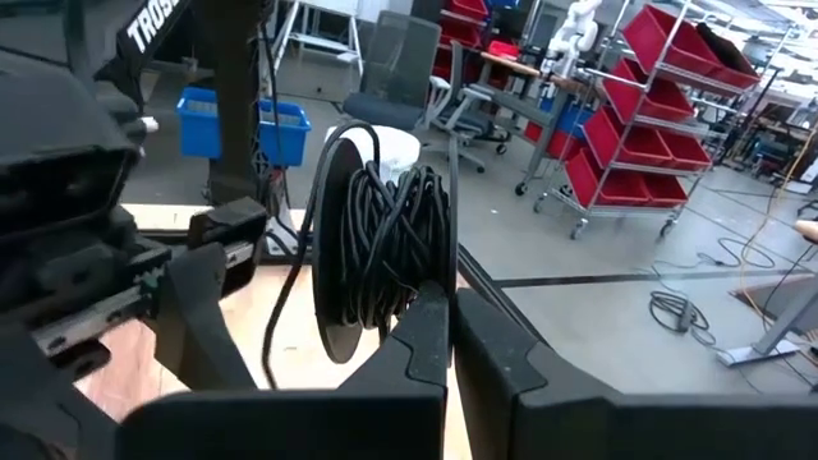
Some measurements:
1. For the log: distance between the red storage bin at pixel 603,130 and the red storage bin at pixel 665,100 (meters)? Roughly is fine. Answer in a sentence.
I'd say 0.44 m.
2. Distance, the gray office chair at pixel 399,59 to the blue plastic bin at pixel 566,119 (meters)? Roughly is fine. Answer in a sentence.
They're about 1.43 m apart.
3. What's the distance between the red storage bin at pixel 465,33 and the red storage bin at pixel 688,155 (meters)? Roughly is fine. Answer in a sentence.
The distance is about 2.50 m.
